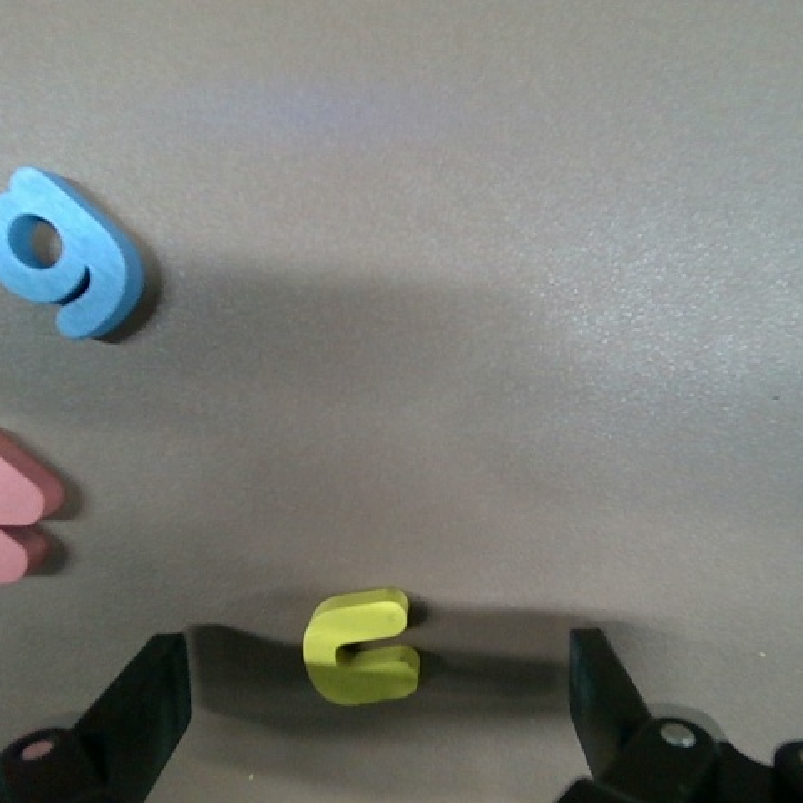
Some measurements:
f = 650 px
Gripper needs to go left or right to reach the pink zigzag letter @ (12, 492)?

left

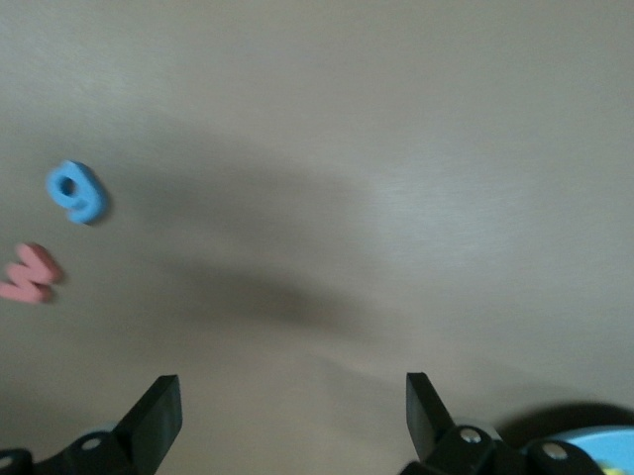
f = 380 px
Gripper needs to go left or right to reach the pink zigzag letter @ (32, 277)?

left

